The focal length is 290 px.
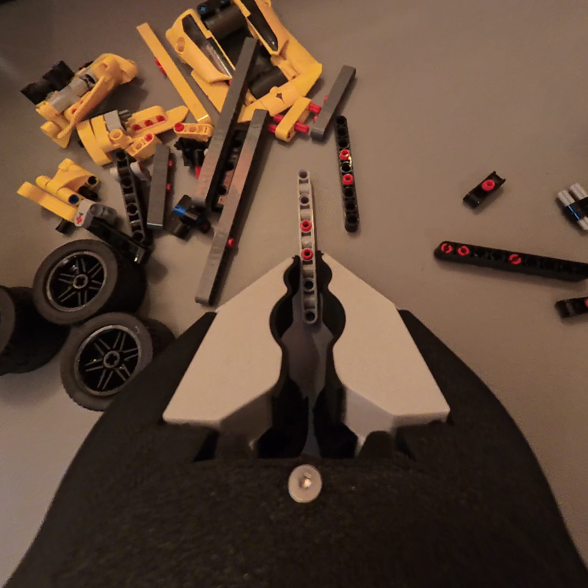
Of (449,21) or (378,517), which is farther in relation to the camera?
(449,21)

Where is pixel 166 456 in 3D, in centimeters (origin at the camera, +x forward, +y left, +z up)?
(6.0, 2.5, -3.2)

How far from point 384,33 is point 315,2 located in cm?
5.8

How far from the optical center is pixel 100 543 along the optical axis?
0.047 m

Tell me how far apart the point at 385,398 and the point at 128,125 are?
0.703ft

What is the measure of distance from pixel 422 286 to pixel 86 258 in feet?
0.560

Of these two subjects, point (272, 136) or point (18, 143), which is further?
point (18, 143)

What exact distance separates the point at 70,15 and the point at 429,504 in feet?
1.180

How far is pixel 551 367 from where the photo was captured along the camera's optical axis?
128 millimetres

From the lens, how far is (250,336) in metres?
0.087

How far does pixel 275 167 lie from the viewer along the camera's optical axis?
172 mm

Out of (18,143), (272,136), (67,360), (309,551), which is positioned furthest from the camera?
(18,143)

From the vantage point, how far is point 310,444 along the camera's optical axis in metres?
0.135

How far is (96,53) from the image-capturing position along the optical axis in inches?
8.30

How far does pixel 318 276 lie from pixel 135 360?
0.309 feet

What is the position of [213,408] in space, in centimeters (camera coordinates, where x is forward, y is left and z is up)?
(6.8, 1.8, -2.6)

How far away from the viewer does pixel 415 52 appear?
17.8 centimetres

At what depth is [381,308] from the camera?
9.5cm

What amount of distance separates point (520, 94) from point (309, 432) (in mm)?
228

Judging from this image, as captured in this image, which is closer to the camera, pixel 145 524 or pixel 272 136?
pixel 145 524

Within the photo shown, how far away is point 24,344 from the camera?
14.1cm

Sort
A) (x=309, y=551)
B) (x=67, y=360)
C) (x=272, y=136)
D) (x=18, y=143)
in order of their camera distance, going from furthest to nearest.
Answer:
1. (x=18, y=143)
2. (x=272, y=136)
3. (x=67, y=360)
4. (x=309, y=551)

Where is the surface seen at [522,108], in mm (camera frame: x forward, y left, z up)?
(159, -137, 111)
